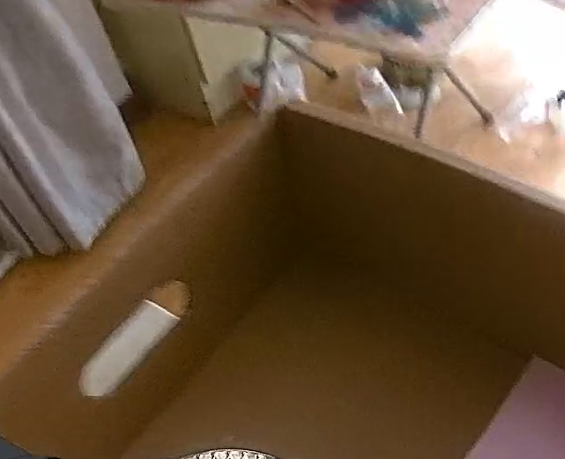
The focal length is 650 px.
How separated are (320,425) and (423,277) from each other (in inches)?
3.79

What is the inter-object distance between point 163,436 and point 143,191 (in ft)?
3.311

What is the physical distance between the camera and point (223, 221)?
340 millimetres

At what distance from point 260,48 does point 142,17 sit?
0.870 ft

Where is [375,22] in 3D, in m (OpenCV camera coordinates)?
(0.113, -0.252, 0.763)

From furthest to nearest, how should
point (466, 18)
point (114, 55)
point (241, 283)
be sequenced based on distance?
point (114, 55) → point (466, 18) → point (241, 283)

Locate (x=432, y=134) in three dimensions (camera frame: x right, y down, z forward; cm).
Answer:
(29.6, -19.7, 128.9)

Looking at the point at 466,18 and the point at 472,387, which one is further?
the point at 466,18

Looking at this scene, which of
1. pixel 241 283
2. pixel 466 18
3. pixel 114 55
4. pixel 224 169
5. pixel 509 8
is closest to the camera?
pixel 224 169

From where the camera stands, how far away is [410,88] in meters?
1.353

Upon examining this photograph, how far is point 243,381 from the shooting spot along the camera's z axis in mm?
357

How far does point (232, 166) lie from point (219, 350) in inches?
4.32

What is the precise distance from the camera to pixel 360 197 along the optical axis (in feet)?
1.121

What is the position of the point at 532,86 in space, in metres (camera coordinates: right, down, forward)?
(0.538, -0.330, 1.348)

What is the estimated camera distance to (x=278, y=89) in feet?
4.456

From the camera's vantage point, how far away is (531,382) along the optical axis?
31.6 centimetres

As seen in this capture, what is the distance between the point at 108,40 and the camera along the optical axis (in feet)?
4.540

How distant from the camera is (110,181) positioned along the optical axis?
1.231m

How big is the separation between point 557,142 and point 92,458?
116.4 centimetres

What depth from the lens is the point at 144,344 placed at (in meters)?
0.325

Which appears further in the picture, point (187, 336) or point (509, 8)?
point (509, 8)

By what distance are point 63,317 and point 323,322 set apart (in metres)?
0.155

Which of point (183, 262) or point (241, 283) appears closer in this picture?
point (183, 262)
